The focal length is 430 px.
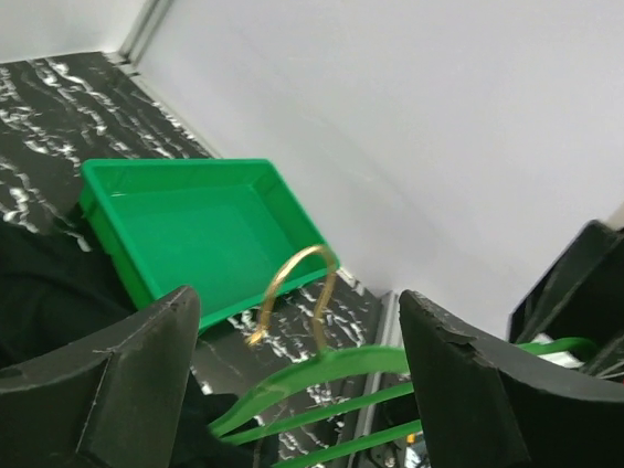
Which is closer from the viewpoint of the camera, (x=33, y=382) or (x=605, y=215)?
(x=33, y=382)

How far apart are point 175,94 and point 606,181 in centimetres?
82.0

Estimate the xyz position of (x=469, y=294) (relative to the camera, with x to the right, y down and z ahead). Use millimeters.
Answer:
(334, 128, 911)

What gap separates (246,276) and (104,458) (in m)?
0.598

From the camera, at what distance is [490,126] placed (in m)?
0.750

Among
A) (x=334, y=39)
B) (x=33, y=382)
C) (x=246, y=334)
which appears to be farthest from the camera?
(x=334, y=39)

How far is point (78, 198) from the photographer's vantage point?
548mm

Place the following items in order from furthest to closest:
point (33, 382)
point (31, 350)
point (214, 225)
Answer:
point (214, 225) > point (31, 350) > point (33, 382)

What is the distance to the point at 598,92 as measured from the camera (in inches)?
26.99

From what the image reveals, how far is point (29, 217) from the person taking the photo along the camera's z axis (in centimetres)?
48.8

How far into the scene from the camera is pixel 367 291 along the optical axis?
36.15 inches

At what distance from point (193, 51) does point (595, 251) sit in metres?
0.772

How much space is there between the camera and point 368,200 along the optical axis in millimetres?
873

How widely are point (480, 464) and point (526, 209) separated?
80.7 cm

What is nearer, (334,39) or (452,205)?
(334,39)

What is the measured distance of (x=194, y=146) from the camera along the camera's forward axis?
794mm

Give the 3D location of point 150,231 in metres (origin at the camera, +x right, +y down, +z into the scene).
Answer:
(-0.224, -0.004, 0.594)

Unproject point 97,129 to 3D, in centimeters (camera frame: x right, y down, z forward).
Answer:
(-32.6, -15.9, 64.8)

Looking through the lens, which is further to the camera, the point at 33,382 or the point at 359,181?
the point at 359,181

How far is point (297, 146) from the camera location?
2.820ft

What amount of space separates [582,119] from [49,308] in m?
0.798

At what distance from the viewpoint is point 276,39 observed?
0.779 meters

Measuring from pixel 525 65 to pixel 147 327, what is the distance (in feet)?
2.511
